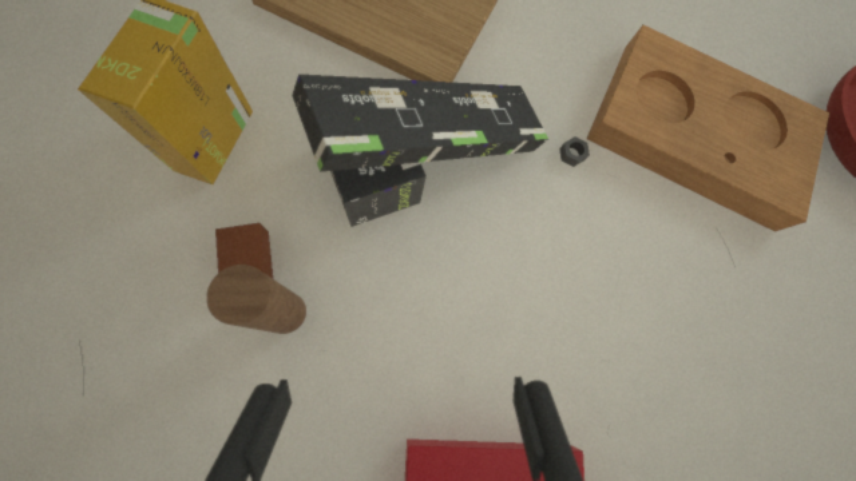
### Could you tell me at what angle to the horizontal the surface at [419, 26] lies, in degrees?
0°.

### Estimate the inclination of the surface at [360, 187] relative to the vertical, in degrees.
90°.

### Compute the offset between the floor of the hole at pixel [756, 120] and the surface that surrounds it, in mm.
5 millimetres.

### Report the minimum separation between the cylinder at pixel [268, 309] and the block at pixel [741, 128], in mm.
213 millimetres.

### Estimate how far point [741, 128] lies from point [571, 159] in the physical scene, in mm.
120 millimetres.

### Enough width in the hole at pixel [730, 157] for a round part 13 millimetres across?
No.

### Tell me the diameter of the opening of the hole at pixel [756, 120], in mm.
45 millimetres.

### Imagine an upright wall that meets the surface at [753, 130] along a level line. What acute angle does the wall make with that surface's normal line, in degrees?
0°.

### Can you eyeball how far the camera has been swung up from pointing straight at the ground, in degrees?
17°.

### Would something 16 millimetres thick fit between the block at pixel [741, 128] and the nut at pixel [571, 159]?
No.

